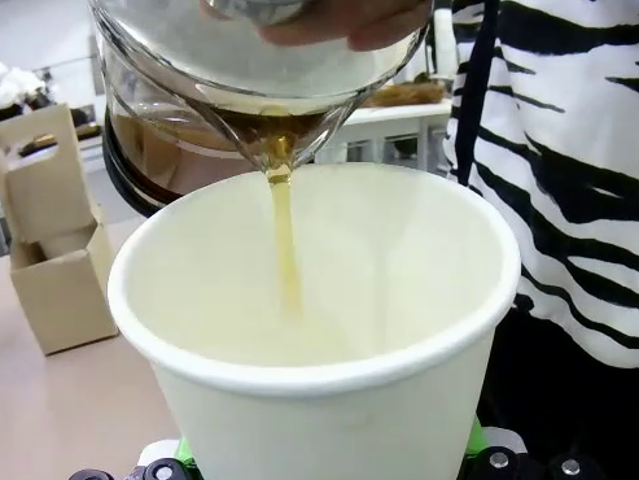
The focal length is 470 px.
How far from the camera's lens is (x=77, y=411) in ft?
1.07

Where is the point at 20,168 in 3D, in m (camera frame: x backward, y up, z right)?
(-0.412, 0.079, -0.304)

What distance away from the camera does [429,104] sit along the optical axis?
1815 mm

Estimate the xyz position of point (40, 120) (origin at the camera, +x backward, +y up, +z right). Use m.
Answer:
(-0.425, 0.131, -0.289)

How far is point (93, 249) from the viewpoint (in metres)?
0.40

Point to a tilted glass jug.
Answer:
[252, 72]

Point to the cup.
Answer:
(316,345)

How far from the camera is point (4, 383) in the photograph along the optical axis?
359 mm

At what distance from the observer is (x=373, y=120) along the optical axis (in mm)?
1599

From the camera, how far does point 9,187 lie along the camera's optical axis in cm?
41.2

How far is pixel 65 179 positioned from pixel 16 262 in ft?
0.33

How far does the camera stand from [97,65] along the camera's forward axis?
5368 millimetres

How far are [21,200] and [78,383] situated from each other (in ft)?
0.67

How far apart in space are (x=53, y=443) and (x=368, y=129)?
1498 millimetres

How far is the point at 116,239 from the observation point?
2.230 ft

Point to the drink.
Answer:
[284, 240]
